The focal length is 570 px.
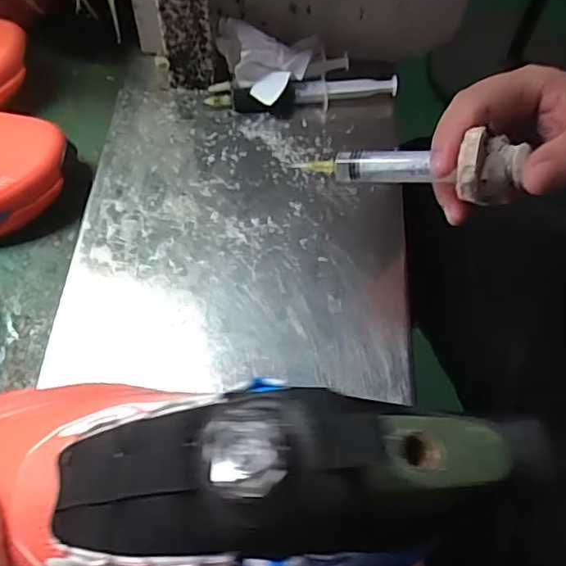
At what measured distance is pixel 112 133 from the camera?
459 mm

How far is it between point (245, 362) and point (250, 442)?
186 millimetres

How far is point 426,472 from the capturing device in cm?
21.2

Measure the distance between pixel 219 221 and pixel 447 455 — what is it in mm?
252

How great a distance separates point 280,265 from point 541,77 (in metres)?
0.194

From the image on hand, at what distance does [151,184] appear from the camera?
434 mm

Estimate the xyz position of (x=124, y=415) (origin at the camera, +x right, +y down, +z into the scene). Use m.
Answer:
(-0.067, 0.056, 0.237)

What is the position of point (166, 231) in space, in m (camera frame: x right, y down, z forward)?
(-0.086, -0.038, 0.412)

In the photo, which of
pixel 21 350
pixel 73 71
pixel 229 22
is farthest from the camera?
pixel 73 71

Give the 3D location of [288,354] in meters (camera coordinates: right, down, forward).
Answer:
(0.003, 0.046, 0.370)

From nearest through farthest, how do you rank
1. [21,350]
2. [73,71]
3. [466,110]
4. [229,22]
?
[466,110] < [21,350] < [229,22] < [73,71]

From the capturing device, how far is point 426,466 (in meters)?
0.214

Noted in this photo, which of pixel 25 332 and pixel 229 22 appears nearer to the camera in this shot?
pixel 25 332

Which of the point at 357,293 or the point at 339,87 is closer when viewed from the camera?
the point at 357,293

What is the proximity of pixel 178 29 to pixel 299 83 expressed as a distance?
10.8 cm

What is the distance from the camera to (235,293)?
0.390 meters

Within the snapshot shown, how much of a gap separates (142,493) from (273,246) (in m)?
0.238

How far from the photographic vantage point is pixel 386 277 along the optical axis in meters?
0.400

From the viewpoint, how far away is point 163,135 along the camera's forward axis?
46.2cm

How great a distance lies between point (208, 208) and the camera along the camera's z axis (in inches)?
16.69

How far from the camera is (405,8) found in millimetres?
474

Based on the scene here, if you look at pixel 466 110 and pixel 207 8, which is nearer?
pixel 466 110

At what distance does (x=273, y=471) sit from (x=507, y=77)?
0.791 feet
